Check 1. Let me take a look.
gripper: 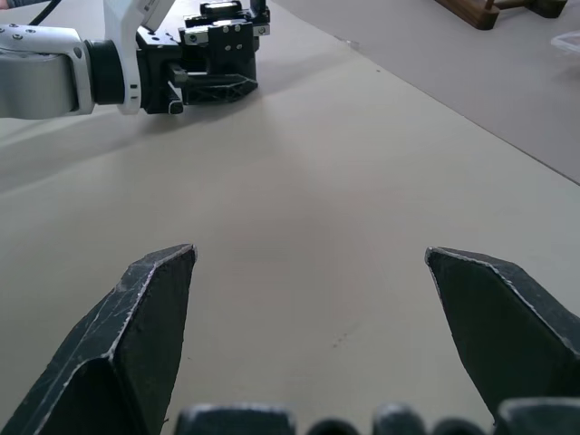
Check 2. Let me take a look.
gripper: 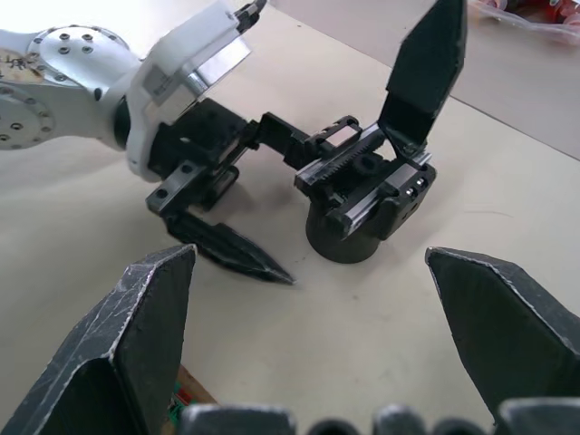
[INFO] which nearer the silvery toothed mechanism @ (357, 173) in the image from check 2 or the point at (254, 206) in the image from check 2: silvery toothed mechanism @ (357, 173) in the image from check 2
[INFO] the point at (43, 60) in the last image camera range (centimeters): 19
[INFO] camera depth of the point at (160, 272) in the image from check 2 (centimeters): 8
